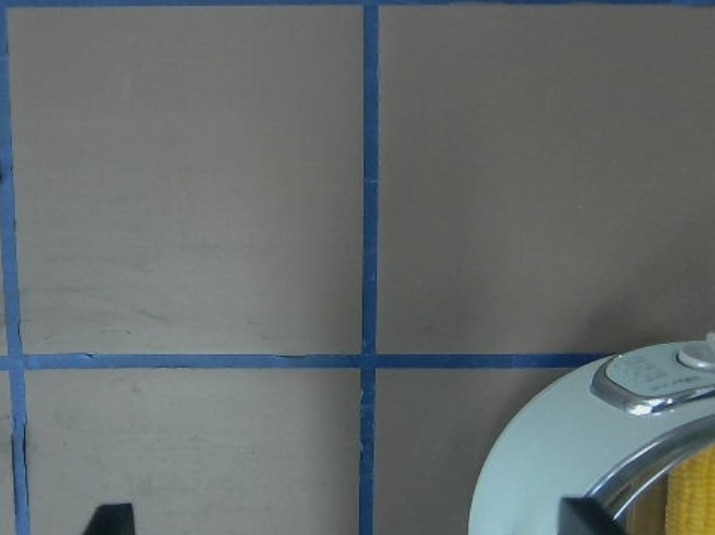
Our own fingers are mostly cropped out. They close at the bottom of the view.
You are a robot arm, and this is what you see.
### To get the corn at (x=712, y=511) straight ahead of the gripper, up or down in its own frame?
The gripper should go down.

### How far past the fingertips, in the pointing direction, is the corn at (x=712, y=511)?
213 mm forward.

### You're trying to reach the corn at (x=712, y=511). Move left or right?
Easy: right.

